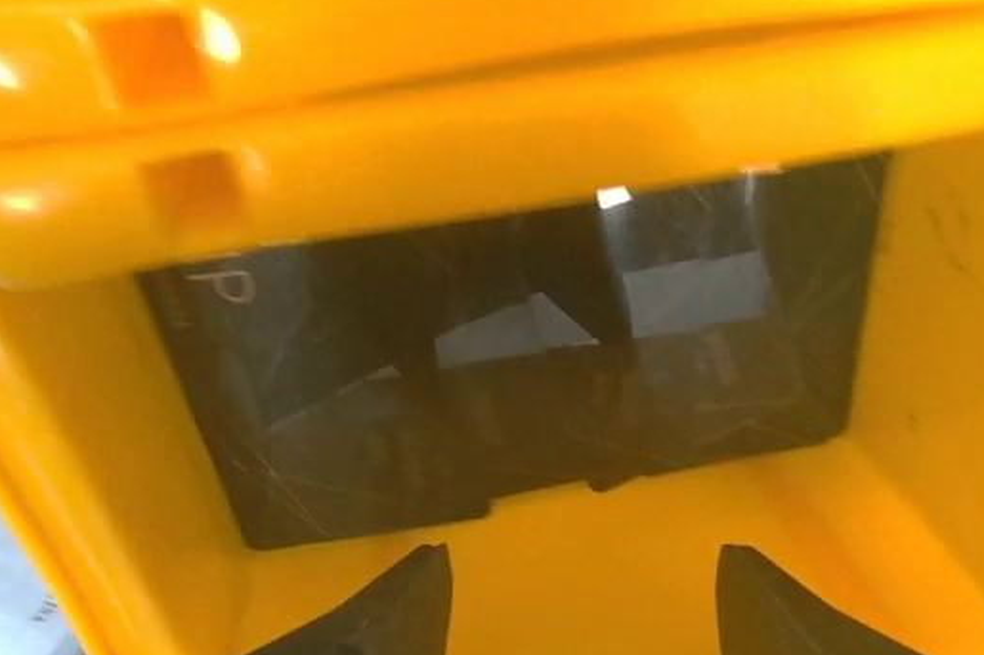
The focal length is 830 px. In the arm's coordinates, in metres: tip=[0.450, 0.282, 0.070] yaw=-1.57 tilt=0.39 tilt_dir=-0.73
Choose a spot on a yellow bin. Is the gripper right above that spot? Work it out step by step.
Yellow bin: pixel (341, 83)
Going straight down, the gripper lands at: (509, 443)
Gap right in the image ≈ -0.025 m
Gap up in the image ≈ 0.085 m
Image right, in the arm's axes = (cos(yaw), sin(yaw)) = (cos(-1.57), sin(-1.57)) = (0.001, -1.000)
Image up, in the arm's axes = (-sin(yaw), cos(yaw)) = (1.000, 0.001)
Move = gap right × image right + gap up × image up = -0.025 × (0.001, -1.000) + 0.085 × (1.000, 0.001) = (0.085, 0.025) m
New position = tip + move = (0.450, 0.282) + (0.085, 0.025) = (0.535, 0.307) m
Length of the move = √(0.085² + 0.025²) = 0.089 m
Lined up (within 0.02 m)? 0.089 ≥ 0.02, so no
